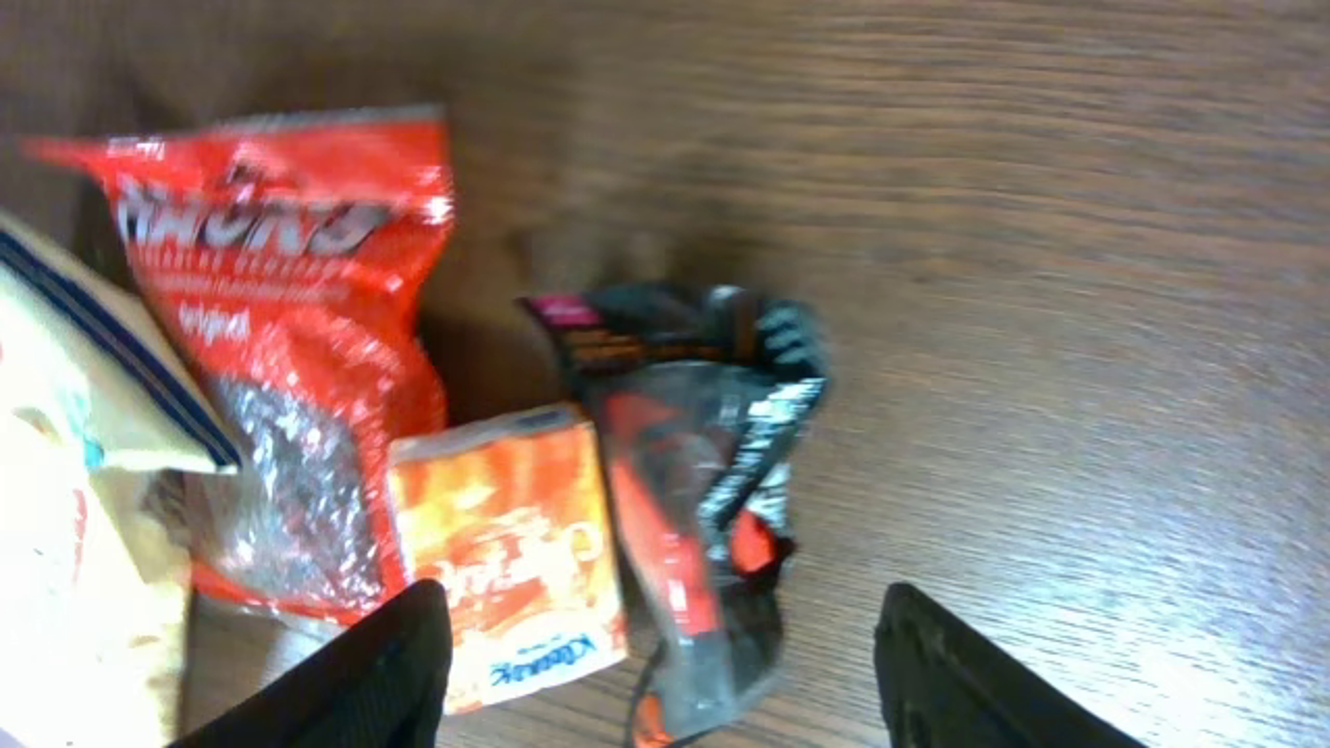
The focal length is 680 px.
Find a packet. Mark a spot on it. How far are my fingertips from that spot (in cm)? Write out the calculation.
Where the fingertips would meet: at (657, 619), depth ≈ 9.5 cm
Packet: at (495, 481), depth ≈ 16.9 cm
Forward = object depth - fingertip depth = 16.9 - 9.5 = 7.4 cm
Right of the fingertips ≈ -4.1 cm
Down from the fingertips ≈ -0.8 cm
Distance = √(forward² + right² + down²) = √(7.4² + (-4.1)² + (-0.8)²) = 8.5 cm
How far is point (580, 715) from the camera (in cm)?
22.6
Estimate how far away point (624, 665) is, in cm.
21.7
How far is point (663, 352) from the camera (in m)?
0.172
